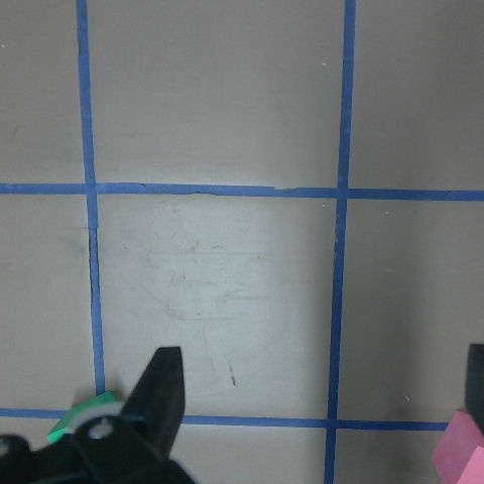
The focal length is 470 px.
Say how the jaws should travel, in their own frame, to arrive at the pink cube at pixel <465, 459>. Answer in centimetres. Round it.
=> Estimate: 14 cm right, 22 cm down and 24 cm forward.
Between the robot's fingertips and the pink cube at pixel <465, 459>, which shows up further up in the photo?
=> The robot's fingertips are further up in the photo.
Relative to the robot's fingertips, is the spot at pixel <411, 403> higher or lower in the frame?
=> In the frame, the spot at pixel <411, 403> appears lower than the robot's fingertips.
